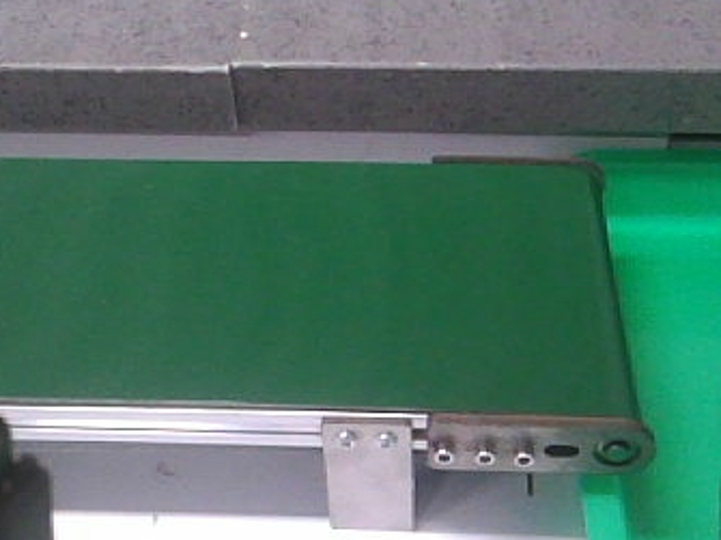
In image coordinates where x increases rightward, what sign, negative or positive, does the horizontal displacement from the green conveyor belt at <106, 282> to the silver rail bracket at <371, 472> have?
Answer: positive
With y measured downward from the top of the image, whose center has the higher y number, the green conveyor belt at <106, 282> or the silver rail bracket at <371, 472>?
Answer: the silver rail bracket
